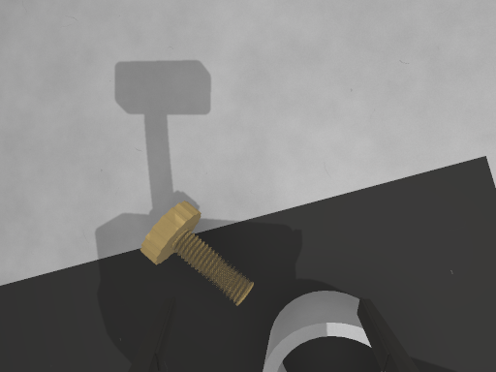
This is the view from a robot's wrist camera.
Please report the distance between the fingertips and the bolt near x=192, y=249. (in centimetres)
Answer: It's 8.1 cm.
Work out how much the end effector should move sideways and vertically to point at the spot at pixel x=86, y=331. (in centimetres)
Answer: Translate 15.2 cm left and 11.4 cm down.
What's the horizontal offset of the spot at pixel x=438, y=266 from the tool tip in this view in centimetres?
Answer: It's 12.4 cm right.
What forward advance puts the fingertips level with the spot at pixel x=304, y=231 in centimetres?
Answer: The spot at pixel x=304, y=231 is 8.4 cm ahead.
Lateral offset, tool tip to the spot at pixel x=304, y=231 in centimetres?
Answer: Roughly 3.4 cm right.
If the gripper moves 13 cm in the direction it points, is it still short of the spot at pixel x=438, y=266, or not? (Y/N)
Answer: N.
